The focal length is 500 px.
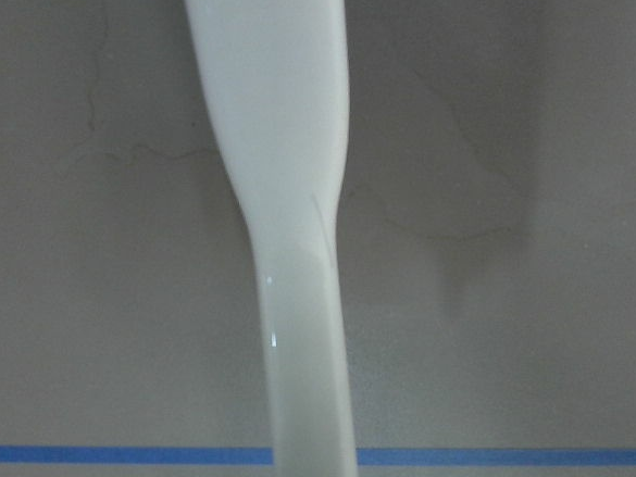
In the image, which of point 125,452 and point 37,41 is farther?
point 125,452

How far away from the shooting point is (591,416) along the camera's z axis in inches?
9.14

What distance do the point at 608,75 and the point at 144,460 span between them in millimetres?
257

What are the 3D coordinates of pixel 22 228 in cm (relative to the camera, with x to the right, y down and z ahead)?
(-11.7, -0.4, 20.1)

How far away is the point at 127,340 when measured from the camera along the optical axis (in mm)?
219

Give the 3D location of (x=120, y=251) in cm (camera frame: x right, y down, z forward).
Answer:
(-7.9, 0.5, 20.4)

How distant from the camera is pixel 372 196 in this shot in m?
0.20

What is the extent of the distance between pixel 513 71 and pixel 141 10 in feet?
0.43

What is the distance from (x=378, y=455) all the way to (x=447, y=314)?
81mm

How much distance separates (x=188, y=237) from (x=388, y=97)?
3.73 inches

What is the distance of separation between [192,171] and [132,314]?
0.07m

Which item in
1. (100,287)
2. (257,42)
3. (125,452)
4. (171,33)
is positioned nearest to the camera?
(257,42)

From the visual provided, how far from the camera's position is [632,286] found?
208 mm

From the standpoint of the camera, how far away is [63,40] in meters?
0.18

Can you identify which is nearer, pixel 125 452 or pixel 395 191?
pixel 395 191

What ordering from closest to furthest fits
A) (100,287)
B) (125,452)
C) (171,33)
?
1. (171,33)
2. (100,287)
3. (125,452)

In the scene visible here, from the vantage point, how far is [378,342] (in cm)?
21.8

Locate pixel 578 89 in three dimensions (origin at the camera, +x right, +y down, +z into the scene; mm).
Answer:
(95, -54, 180)

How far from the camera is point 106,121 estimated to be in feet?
0.61

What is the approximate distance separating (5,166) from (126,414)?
0.390 feet

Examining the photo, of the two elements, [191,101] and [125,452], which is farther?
[125,452]

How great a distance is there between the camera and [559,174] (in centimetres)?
19.1

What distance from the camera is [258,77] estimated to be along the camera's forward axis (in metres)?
0.13
